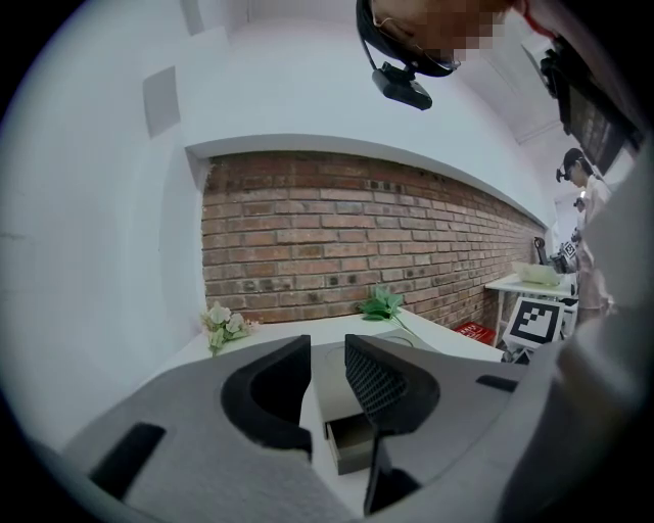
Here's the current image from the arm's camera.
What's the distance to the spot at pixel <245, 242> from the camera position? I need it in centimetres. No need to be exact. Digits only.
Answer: 54
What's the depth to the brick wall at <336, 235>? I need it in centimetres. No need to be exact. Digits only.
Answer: 61
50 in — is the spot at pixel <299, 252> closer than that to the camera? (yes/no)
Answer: Yes
